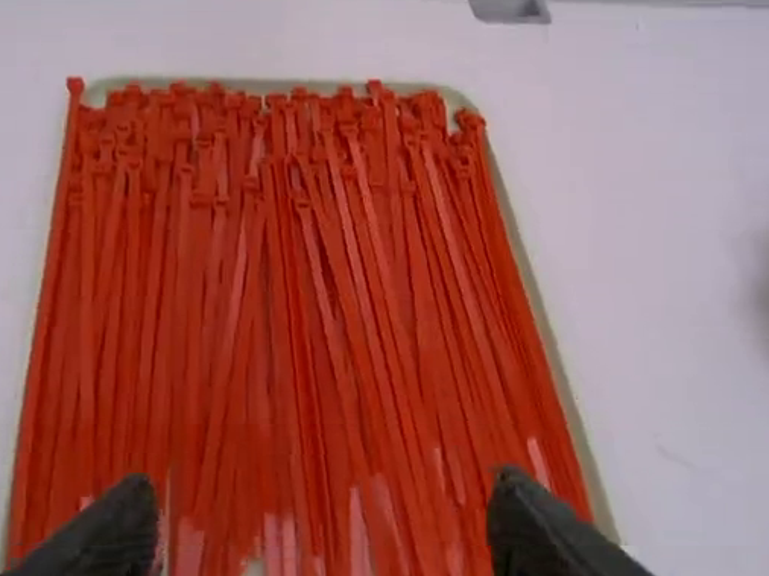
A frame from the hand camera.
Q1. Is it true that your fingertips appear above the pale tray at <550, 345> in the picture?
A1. No.

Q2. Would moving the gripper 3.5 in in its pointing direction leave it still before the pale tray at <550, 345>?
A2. Yes

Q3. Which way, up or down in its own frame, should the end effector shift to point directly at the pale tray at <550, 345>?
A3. It's down in the gripper's frame.

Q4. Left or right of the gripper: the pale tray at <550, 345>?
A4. Should be right.

